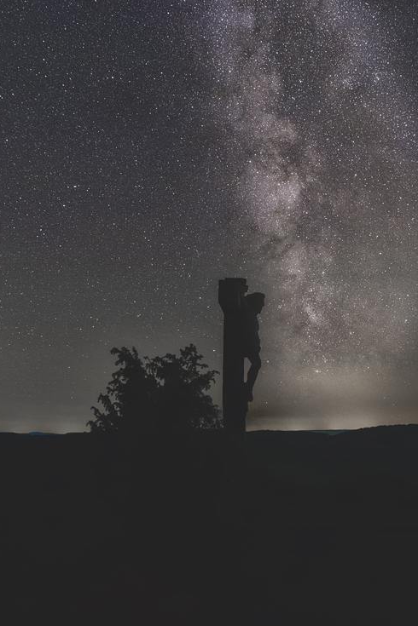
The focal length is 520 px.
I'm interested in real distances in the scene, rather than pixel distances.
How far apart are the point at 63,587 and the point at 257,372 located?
6.79 m

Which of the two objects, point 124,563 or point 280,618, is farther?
point 124,563

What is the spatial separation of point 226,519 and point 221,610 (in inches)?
153

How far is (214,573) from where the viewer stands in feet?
27.8

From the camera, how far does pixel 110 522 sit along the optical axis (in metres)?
11.9

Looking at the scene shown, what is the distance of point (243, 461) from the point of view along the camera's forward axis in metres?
12.0

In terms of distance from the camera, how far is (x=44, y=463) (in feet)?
63.8

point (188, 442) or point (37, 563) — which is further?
point (188, 442)

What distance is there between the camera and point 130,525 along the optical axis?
11.3 meters

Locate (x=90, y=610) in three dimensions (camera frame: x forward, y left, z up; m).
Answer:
(6.65, 1.50, -3.78)

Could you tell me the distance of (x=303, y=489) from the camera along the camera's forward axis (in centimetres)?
1644

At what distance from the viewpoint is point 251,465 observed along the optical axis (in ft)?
64.7

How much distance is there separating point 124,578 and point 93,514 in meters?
4.89

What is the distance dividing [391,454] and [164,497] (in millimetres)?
27750

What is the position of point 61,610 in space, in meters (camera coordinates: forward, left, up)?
(6.66, 1.87, -3.78)

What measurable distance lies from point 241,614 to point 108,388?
14.3 meters

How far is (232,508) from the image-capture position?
11.2 metres

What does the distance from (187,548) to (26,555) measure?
292 cm

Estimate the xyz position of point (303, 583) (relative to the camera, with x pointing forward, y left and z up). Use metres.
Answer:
(8.12, -1.46, -4.21)

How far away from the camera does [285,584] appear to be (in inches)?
317

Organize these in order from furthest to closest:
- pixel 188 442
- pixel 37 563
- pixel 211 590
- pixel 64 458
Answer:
1. pixel 64 458
2. pixel 188 442
3. pixel 37 563
4. pixel 211 590

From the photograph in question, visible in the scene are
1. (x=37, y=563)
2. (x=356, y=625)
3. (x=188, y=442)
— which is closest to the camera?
(x=356, y=625)

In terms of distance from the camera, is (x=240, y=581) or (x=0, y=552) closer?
(x=240, y=581)
